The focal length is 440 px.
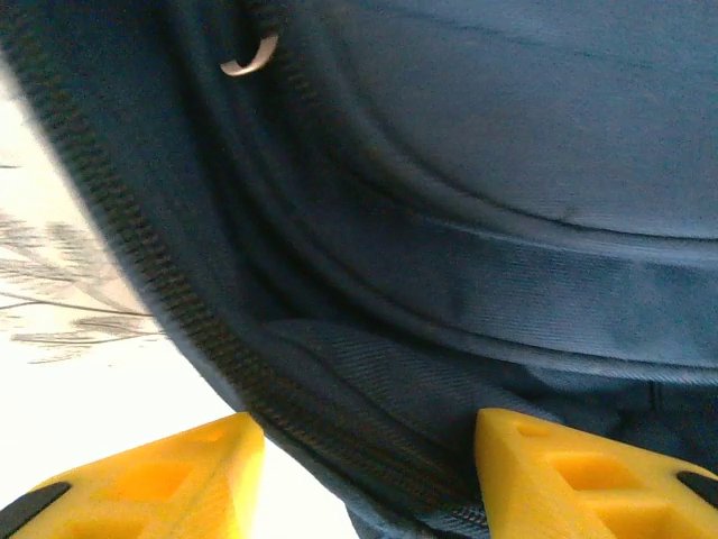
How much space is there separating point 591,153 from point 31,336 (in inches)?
5.63

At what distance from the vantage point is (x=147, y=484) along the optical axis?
73mm

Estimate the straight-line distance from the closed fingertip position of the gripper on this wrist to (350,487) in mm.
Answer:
12

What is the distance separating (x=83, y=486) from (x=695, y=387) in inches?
5.90

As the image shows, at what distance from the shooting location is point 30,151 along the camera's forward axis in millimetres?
93

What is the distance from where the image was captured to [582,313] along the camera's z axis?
115 mm

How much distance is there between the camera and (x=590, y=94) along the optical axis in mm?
107

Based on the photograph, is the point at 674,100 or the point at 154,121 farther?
the point at 674,100

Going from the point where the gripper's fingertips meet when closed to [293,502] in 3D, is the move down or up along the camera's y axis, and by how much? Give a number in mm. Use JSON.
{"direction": "down", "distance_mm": 41}

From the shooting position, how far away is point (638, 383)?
0.122m

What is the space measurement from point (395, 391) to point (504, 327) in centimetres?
3.7

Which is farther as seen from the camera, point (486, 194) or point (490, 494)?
point (486, 194)

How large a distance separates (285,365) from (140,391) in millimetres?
54

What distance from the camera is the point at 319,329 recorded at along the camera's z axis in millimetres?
94

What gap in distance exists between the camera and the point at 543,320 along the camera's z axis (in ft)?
0.369

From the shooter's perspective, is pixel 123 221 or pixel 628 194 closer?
pixel 123 221

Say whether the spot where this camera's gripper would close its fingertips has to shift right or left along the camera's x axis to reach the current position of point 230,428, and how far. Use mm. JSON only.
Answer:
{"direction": "left", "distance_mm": 27}

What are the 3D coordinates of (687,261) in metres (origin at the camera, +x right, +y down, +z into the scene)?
(0.089, -0.003, 0.119)

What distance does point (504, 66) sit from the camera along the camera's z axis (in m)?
0.102

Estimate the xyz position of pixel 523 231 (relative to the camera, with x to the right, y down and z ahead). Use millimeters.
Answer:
(40, -10, 110)

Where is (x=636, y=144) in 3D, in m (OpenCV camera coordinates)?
(0.070, -0.032, 0.111)

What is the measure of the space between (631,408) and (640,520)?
7.5cm

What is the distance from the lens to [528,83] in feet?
0.342

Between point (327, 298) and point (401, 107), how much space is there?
0.048 metres

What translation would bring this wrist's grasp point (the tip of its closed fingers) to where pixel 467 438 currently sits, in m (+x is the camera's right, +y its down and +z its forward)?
(0.021, 0.002, 0.001)
